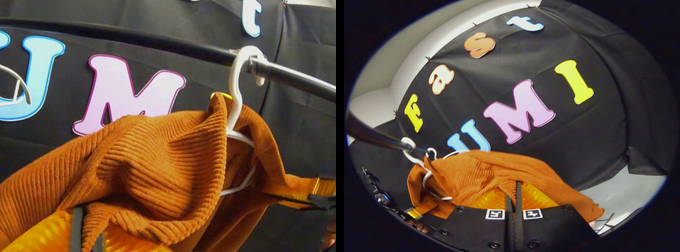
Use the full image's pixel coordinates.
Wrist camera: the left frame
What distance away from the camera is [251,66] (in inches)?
7.82

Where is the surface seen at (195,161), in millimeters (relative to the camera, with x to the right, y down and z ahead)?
(18, 25, 138)

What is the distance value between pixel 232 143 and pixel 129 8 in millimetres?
655

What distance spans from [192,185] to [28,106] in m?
0.586

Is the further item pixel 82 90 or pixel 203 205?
pixel 82 90

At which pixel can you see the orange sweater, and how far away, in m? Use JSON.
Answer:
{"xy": [143, 168], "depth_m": 0.119}

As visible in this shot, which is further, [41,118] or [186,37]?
[186,37]

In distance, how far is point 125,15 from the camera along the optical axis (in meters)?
0.642

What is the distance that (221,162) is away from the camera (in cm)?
13.2

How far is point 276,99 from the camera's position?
3.643 ft

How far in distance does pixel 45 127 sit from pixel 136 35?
528 mm

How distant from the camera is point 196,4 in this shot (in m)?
0.774

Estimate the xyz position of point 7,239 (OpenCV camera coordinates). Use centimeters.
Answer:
(-9.8, 9.6, 10.5)

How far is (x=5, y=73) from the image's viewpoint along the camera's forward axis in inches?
18.90

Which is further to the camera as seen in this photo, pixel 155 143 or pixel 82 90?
pixel 82 90

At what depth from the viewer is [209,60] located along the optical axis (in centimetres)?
20.9

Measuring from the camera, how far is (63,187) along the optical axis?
11.9 cm

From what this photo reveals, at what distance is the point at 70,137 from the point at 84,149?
578 millimetres
